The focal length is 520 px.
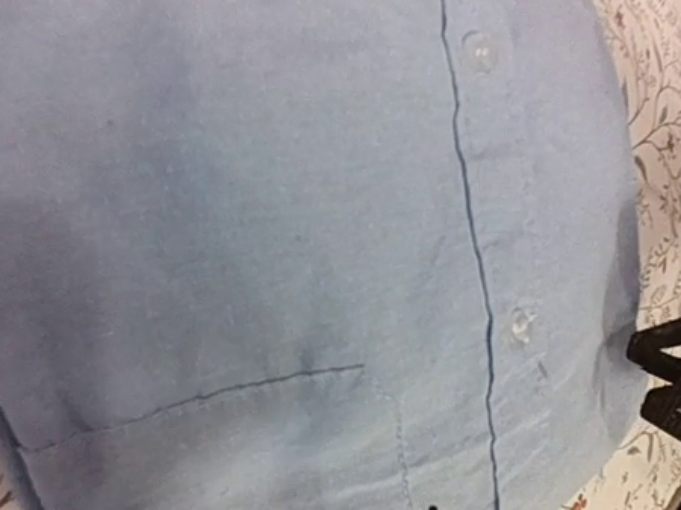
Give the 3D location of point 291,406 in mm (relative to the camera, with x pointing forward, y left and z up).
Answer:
(124, 12, -37)

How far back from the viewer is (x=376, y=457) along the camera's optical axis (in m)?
0.138

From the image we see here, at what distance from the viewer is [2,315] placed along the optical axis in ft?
0.284

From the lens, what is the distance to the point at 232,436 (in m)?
0.116

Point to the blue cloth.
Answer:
(254, 220)

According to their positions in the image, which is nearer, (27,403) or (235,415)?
(27,403)

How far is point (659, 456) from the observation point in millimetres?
336

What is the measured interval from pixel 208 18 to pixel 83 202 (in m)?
0.051

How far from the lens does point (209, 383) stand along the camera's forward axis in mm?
112

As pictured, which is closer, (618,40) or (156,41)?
(156,41)

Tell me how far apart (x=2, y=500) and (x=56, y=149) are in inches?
3.29

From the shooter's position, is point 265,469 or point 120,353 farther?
point 265,469

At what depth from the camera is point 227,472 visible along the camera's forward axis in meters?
0.116

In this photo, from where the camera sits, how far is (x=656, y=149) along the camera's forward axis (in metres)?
0.305

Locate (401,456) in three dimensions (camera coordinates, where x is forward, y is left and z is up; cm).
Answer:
(14.3, -1.8, -5.9)

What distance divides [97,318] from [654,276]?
1.086 ft

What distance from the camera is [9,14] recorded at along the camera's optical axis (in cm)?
8.6

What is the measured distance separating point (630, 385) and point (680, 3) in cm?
37.3
